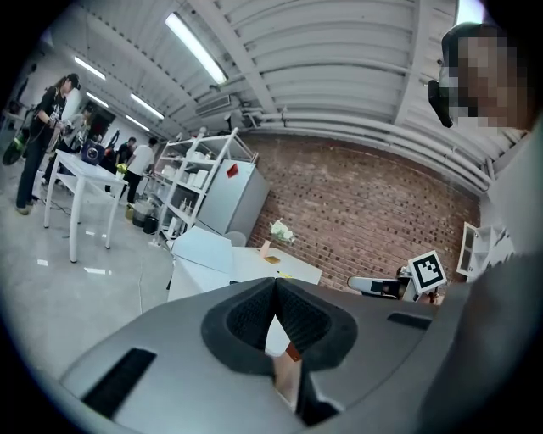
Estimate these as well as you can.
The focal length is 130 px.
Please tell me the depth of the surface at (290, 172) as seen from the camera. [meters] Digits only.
1.86

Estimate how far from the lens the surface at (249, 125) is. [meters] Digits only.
2.19

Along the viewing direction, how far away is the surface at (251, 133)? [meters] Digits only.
2.39

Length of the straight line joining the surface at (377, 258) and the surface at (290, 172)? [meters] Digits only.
1.61

